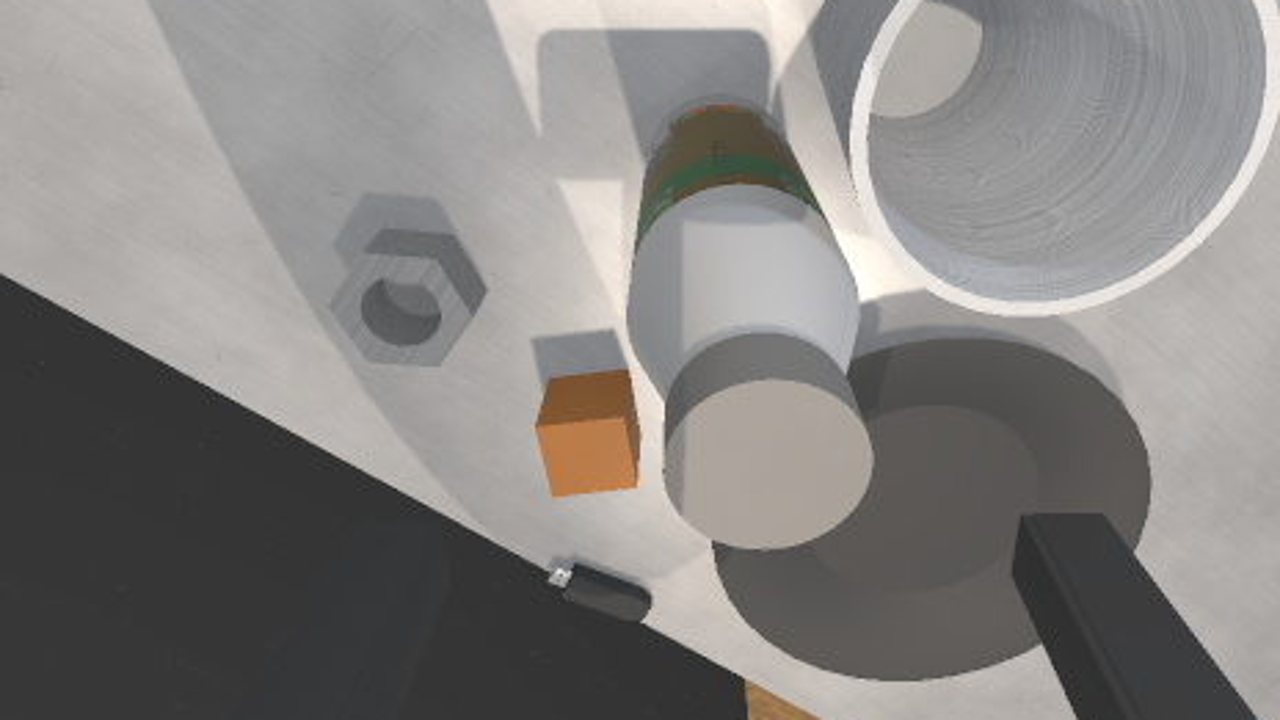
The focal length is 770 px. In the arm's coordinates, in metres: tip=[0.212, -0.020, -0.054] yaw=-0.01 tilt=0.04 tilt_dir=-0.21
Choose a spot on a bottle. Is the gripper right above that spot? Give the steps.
Bottle: pixel (743, 296)
Spot straight below the gripper: (724, 502)
Gap right in the picture ≈ 0.005 m
Gap up in the picture ≈ 0.021 m
Picture right, in the arm's axes = (cos(yaw), sin(yaw)) = (cos(-0.01), sin(-0.01)) = (1.000, -0.010)
Picture up, in the arm's axes = (-sin(yaw), cos(yaw)) = (0.010, 1.000)
Move = gap right × picture right + gap up × picture up = 0.005 × (1.000, -0.010) + 0.021 × (0.010, 1.000) = (0.005, 0.021) m
Goal = tip + move = (0.212, -0.020) + (0.005, 0.021) = (0.217, 0.001) m
Distance to move = √(0.005² + 0.021²) = 0.022 m
Lined up (within 0.02 m)? 0.022 ≥ 0.02, so no
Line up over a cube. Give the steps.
Cube: pixel (588, 434)
Spot straight below the gripper: (724, 502)
Gap right in the picture ≈ -0.039 m
Gap up in the picture ≈ -0.074 m (measured parallel to the ground, though from here the point appears above the landing spot)
Picture right, in the arm's axes = (cos(yaw), sin(yaw)) = (cos(-0.01), sin(-0.01)) = (1.000, -0.010)
Picture up, in the arm's axes = (-sin(yaw), cos(yaw)) = (0.010, 1.000)
Move = gap right × picture right + gap up × picture up = -0.039 × (1.000, -0.010) + (-0.074) × (0.010, 1.000) = (-0.040, -0.074) m
Goal = tip + move = (0.212, -0.020) + (-0.040, -0.074) = (0.172, -0.094) m
Distance to move = √((-0.040)² + (-0.074)²) = 0.084 m
Lined up before moving (within 0.02 m)? 0.084 ≥ 0.02, so no
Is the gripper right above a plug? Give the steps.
Plug: pixel (602, 591)
Spot straight below the gripper: (724, 502)
Gap right in the picture ≈ -0.044 m
Gap up in the picture ≈ -0.165 m
Picture right, in the arm's axes = (cos(yaw), sin(yaw)) = (cos(-0.01), sin(-0.01)) = (1.000, -0.010)
Picture up, in the arm's axes = (-sin(yaw), cos(yaw)) = (0.010, 1.000)
Move = gap right × picture right + gap up × picture up = -0.044 × (1.000, -0.010) + (-0.165) × (0.010, 1.000) = (-0.046, -0.165) m
Goal = tip + move = (0.212, -0.020) + (-0.046, -0.165) = (0.166, -0.185) m
Distance to move = √((-0.046)² + (-0.165)²) = 0.171 m
Lined up (within 0.02 m)? 0.171 ≥ 0.02, so no
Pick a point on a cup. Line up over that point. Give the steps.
Cup: pixel (1052, 95)
Spot straight below the gripper: (724, 502)
Gap right in the picture ≈ 0.089 m
Gap up in the picture ≈ 0.034 m
Picture right, in the arm's axes = (cos(yaw), sin(yaw)) = (cos(-0.01), sin(-0.01)) = (1.000, -0.010)
Picture up, in the arm's axes = (-sin(yaw), cos(yaw)) = (0.010, 1.000)
Move = gap right × picture right + gap up × picture up = 0.089 × (1.000, -0.010) + 0.034 × (0.010, 1.000) = (0.089, 0.033) m
Goal = tip + move = (0.212, -0.020) + (0.089, 0.033) = (0.301, 0.013) m
Distance to move = √(0.089² + 0.033²) = 0.095 m
Lined up before moving (within 0.02 m)? 0.095 ≥ 0.02, so no
